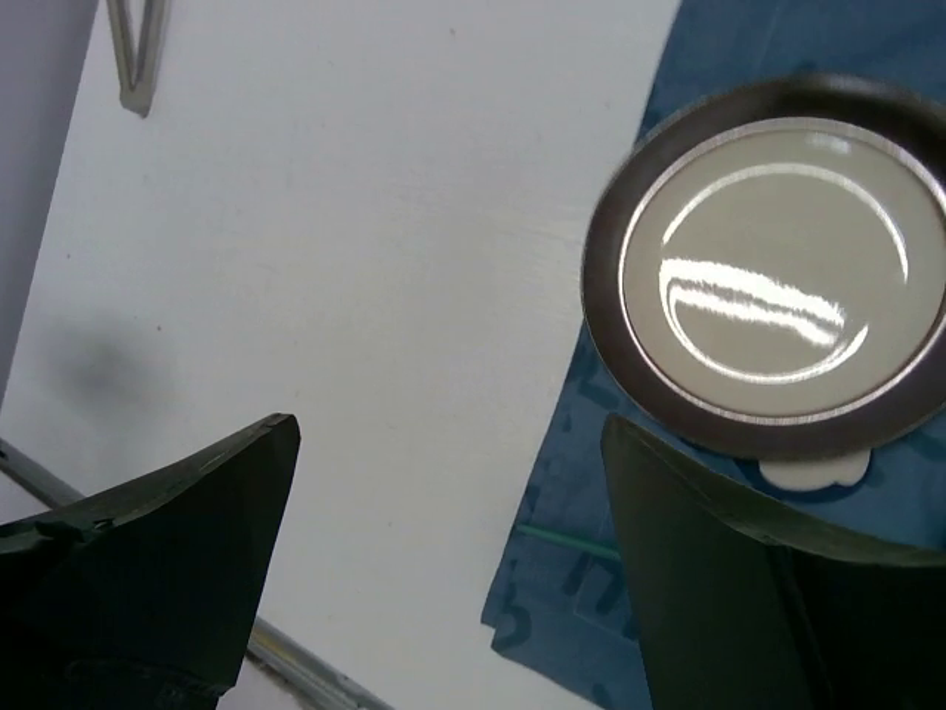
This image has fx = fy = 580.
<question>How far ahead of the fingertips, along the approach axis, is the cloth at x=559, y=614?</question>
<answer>3.7 cm.</answer>
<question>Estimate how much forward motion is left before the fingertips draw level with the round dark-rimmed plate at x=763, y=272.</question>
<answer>18.4 cm.</answer>
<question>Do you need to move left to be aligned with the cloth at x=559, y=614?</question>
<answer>No.</answer>
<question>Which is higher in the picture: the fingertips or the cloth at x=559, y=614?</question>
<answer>The fingertips.</answer>
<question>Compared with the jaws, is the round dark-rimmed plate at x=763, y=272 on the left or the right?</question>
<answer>Right.</answer>
